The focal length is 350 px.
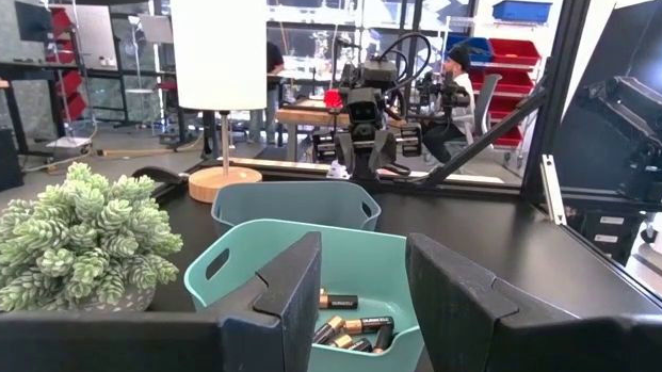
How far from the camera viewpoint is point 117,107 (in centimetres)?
398.4

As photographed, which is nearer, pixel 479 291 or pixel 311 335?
pixel 479 291

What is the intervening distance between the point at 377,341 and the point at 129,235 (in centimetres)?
26.8

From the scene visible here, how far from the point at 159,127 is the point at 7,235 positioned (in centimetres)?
431.9

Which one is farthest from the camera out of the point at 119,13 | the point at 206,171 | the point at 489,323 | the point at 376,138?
the point at 119,13

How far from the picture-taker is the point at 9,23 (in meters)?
3.171

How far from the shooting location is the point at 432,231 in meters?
0.575

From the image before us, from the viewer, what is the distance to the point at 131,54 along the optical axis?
145.94 inches

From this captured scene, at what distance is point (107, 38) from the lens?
3.519 m

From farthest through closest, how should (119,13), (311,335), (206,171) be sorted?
(119,13) > (206,171) > (311,335)

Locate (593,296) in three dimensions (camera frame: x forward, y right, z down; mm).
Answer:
(407, 316, 134)

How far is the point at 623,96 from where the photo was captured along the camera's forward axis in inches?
25.71

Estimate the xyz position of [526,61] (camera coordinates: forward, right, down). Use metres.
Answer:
(3.120, 1.776, -1.135)

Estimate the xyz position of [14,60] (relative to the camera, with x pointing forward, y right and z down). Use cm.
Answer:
(323.8, -294.2, -116.9)

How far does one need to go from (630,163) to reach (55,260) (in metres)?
0.916

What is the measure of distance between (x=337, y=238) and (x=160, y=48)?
162.15 inches

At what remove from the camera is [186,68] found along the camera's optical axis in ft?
2.250

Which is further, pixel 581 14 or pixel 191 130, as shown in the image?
pixel 191 130

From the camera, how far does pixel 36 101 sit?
3.537m

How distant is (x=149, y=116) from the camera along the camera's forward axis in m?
4.081

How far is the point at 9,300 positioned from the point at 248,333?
361 millimetres

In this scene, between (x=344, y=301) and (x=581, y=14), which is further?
(x=581, y=14)

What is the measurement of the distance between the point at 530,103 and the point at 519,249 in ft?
1.049
